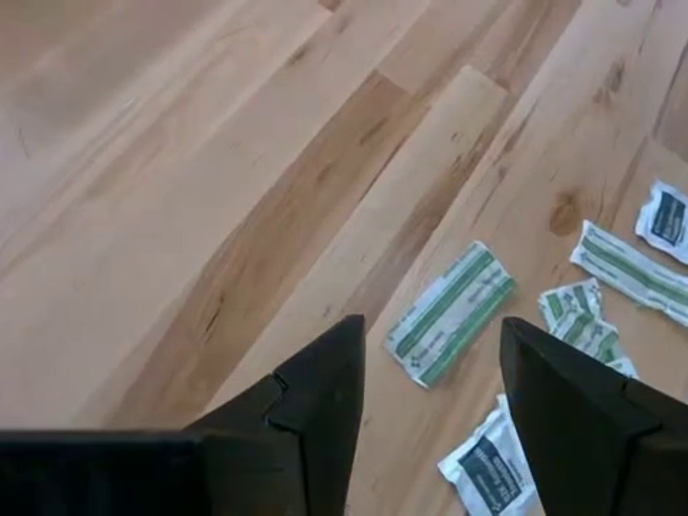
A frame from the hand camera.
the green strip at column 475, row 270 from gripper fingertips: 16.0 centimetres
